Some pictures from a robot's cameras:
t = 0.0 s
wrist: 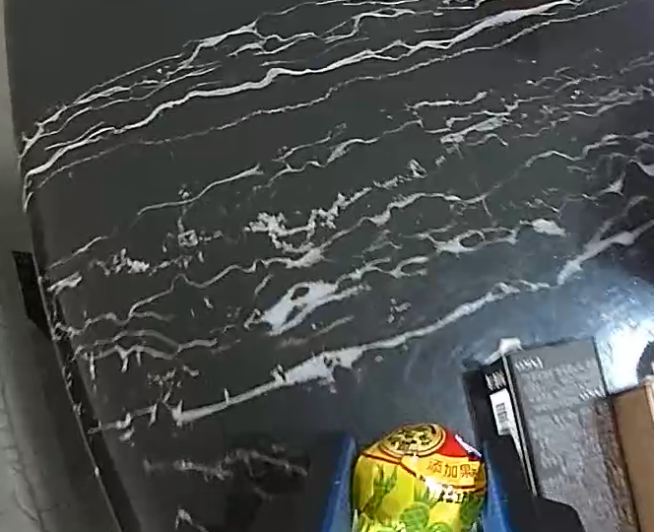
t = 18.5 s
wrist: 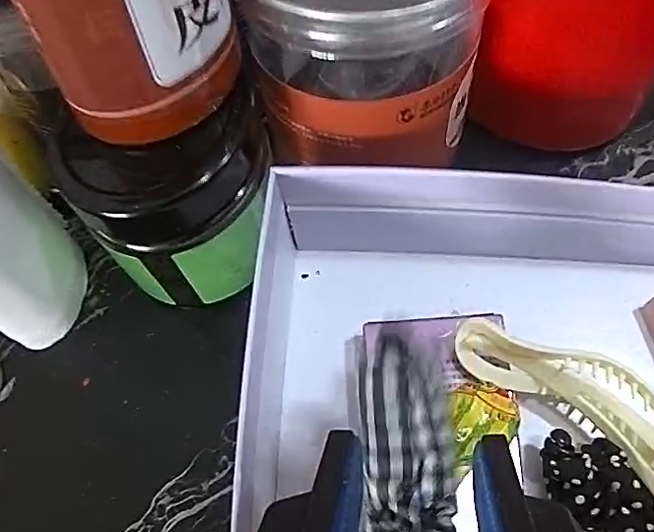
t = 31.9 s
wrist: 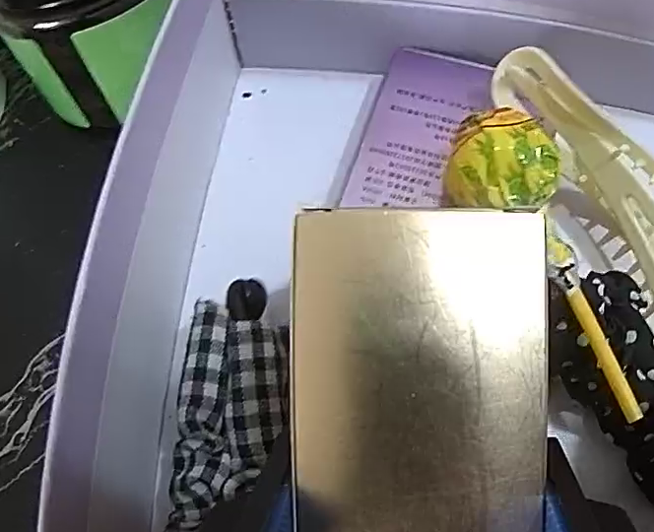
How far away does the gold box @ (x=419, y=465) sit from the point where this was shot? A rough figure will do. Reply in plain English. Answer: The gold box @ (x=419, y=465) sits about 10 cm away.
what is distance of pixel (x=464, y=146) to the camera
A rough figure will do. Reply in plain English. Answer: Roughly 13 cm.
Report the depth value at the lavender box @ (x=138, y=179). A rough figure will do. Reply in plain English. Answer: Somewhere near 12 cm.
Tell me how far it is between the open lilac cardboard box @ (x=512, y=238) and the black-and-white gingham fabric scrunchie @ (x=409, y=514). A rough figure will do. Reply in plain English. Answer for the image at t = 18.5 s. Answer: I get 11 cm.
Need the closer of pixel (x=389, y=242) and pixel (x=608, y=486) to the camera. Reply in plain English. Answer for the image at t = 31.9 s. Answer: Pixel (x=389, y=242) is nearer.
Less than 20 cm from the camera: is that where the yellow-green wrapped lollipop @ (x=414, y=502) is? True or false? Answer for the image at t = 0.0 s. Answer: True.
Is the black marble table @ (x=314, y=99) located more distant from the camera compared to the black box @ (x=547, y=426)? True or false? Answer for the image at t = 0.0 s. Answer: True.
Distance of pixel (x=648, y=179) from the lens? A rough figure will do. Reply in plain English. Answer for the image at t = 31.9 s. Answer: Approximately 14 cm.
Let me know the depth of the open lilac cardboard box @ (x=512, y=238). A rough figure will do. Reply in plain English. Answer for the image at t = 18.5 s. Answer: I'd say 22 cm.
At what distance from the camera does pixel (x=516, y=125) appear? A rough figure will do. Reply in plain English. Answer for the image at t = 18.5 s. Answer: About 24 cm.
